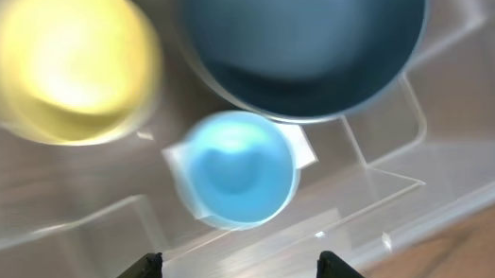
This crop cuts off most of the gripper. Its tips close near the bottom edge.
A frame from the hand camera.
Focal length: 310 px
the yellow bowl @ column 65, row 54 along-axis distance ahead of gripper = 18.9 cm
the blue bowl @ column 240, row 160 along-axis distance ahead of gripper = 17.9 cm
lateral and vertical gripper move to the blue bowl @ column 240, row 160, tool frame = Right by 0.7 cm / down by 5.1 cm
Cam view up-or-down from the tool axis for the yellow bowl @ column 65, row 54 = Up
